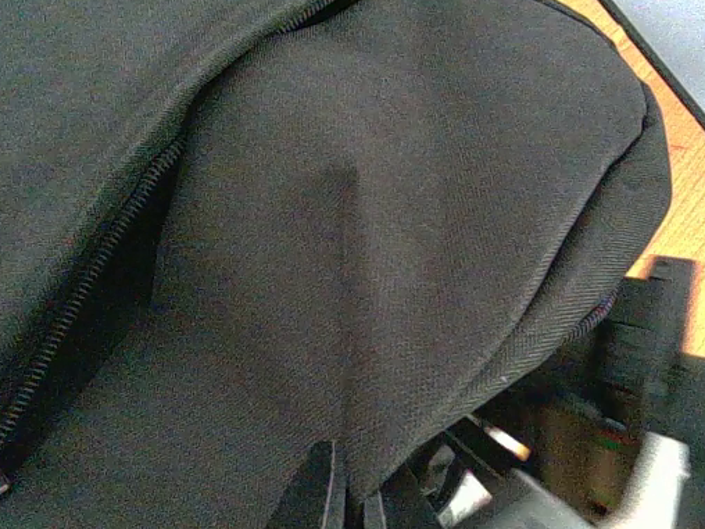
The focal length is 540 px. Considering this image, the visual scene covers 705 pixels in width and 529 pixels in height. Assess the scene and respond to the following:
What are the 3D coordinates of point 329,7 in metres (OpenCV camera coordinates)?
(-0.008, -0.093, 0.198)

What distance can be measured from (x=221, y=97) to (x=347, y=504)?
0.137 meters

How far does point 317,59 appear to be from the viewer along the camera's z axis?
18.4 cm

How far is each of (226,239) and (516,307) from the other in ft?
0.326

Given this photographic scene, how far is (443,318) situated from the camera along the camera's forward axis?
0.350 ft

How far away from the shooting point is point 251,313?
0.171 metres

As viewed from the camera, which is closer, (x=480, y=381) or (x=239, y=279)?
(x=480, y=381)

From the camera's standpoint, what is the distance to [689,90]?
47.7cm

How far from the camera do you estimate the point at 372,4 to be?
0.658ft

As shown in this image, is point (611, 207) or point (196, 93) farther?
point (196, 93)

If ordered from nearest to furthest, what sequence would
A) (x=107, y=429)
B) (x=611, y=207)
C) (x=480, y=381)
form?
(x=480, y=381) < (x=611, y=207) < (x=107, y=429)

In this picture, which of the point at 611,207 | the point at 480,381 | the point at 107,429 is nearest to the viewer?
the point at 480,381

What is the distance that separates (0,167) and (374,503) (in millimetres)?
147

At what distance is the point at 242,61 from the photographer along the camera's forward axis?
0.179 meters

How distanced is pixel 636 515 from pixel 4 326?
0.170m

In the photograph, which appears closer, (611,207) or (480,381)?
(480,381)

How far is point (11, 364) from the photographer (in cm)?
14.9

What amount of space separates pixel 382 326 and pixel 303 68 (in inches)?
4.28

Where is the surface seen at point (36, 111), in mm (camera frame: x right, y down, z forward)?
(-95, -46, 162)

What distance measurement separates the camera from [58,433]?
15.8 centimetres

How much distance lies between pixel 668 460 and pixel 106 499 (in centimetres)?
15.5

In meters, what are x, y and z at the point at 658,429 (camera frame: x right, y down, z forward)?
(0.082, 0.044, 0.143)

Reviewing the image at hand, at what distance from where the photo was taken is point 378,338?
0.106 metres
